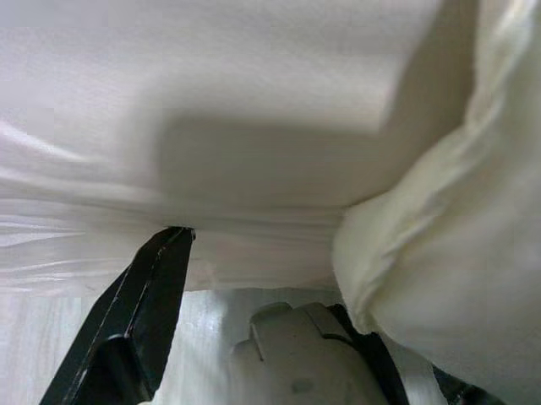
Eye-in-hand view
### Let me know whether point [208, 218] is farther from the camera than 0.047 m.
yes

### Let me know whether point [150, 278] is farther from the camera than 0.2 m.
no

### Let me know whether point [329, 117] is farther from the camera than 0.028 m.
yes

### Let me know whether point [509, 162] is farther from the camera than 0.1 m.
no

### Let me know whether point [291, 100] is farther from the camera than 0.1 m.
no

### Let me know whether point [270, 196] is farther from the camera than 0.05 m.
yes

